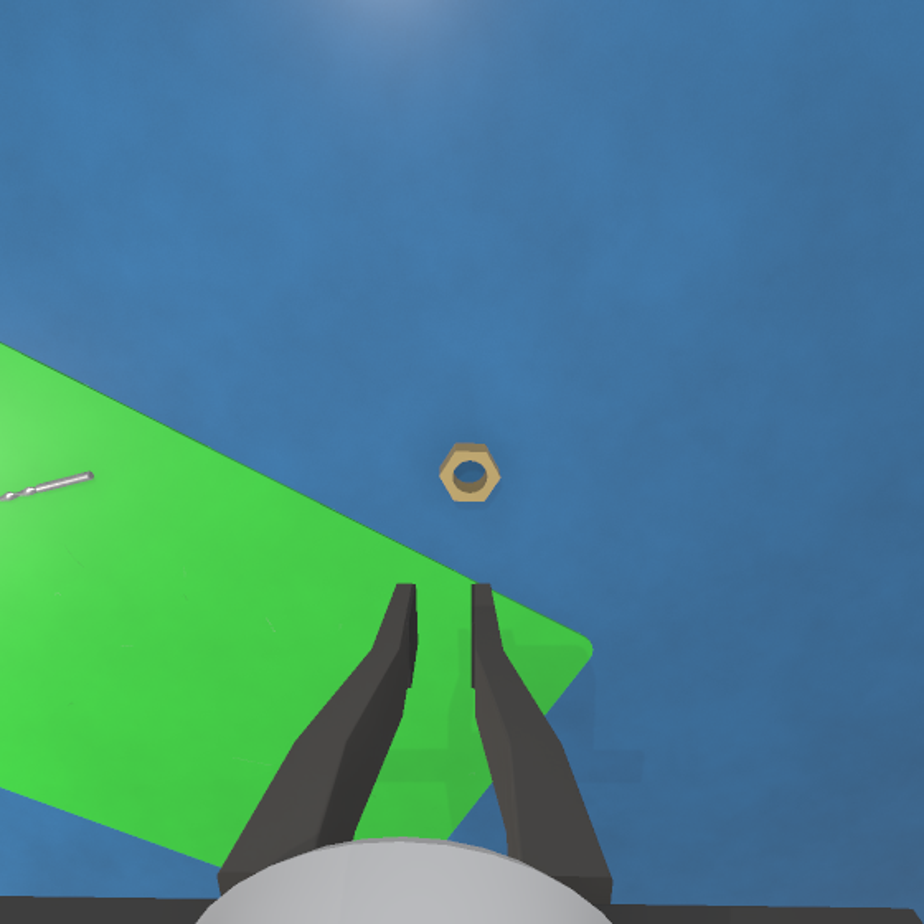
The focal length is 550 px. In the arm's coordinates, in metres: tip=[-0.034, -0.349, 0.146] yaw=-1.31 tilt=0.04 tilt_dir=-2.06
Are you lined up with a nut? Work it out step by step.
Nut: pixel (474, 487)
Going straight down, the gripper lands at: (448, 471)
Error right in the image: about 0.012 m
Error up in the image: about -0.012 m
Image right, in the arm's axes = (cos(yaw), sin(yaw)) = (cos(-1.31), sin(-1.31)) = (0.258, -0.966)
Image up, in the arm's axes = (-sin(yaw), cos(yaw)) = (0.966, 0.258)
Move = error right * image right + error up * image up = 0.012 * (0.258, -0.966) + (-0.012) * (0.966, 0.258) = (-0.008, -0.015) m
Target = tip + move = (-0.034, -0.349) + (-0.008, -0.015) = (-0.042, -0.364) m
Distance to move = sqrt((-0.008)^2 + (-0.015)^2) = 0.017 m
Lined up (within 0.02 m)? 0.017 < 0.02, so yes
